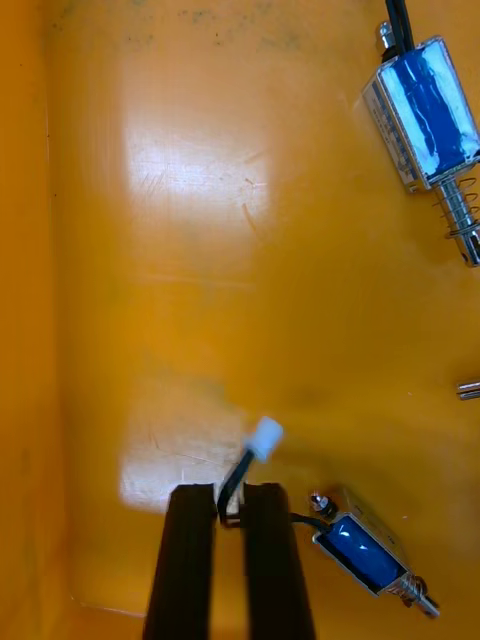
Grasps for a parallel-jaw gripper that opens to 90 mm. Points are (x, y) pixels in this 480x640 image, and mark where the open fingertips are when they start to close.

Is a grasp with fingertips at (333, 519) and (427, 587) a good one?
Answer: No

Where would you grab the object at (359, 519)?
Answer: [[338, 586], [425, 517]]

